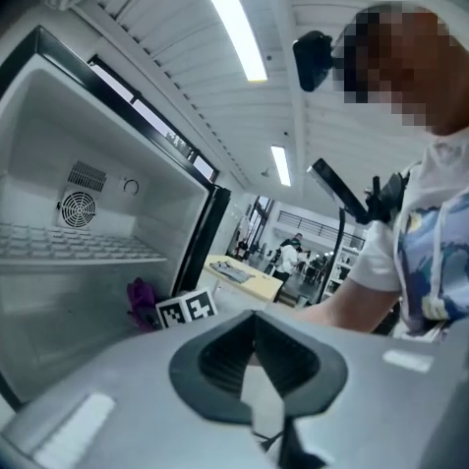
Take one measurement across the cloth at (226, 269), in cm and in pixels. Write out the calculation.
True size ≈ 36.0 cm
Opposite edges: (212, 263), (247, 279)
Size in the image = √((247 − 212)² + (279 − 263)²) = 38 px
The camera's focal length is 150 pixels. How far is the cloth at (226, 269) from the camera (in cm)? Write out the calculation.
Distance = focal length × true size / size in the image = 150 × 36.0 / 38 = 142.1 cm
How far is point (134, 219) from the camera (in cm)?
32.8
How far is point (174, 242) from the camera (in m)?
0.310
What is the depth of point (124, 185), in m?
0.275
